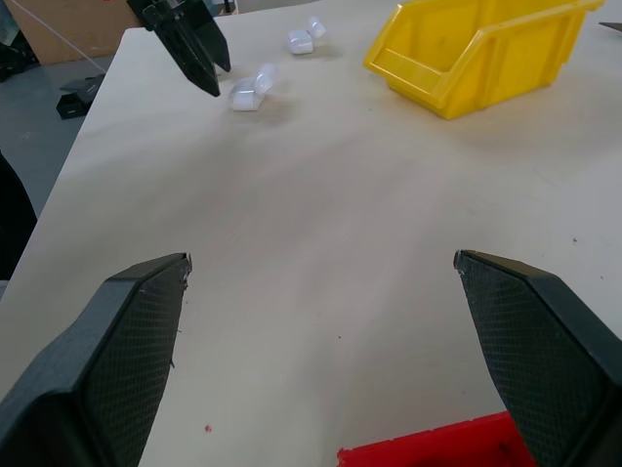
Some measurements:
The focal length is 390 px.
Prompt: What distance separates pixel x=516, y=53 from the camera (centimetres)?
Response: About 32.9 cm.

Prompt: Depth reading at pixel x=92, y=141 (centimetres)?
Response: About 37.7 cm.

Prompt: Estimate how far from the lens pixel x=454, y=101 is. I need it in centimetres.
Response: About 33.0 cm.

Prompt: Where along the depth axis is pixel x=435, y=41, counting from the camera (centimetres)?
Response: About 41.2 cm.

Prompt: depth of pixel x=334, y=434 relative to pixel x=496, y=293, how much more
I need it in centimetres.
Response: About 8.1 cm.

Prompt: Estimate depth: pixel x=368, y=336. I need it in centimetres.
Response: About 19.7 cm.

